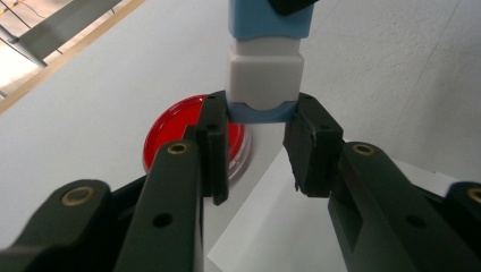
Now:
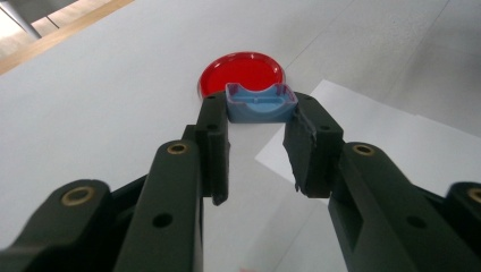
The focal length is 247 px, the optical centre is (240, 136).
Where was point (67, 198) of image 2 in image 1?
on the gripper
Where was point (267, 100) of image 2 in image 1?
moved
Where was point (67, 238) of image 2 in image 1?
on the gripper
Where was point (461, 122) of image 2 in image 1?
out of view
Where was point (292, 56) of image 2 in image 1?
hidden
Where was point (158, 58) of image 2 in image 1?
[113, 108]
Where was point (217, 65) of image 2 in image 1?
[167, 117]
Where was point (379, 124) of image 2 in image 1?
hidden
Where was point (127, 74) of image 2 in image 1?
[80, 133]
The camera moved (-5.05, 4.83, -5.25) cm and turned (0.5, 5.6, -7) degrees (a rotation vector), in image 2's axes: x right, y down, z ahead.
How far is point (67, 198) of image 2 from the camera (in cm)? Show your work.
In image 1: it moves with the camera, so can't triangulate
Depth by eye ≈ 5.4 cm
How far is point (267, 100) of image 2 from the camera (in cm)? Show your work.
In image 1: it moved, so can't triangulate
Depth by eye ≈ 8.5 cm
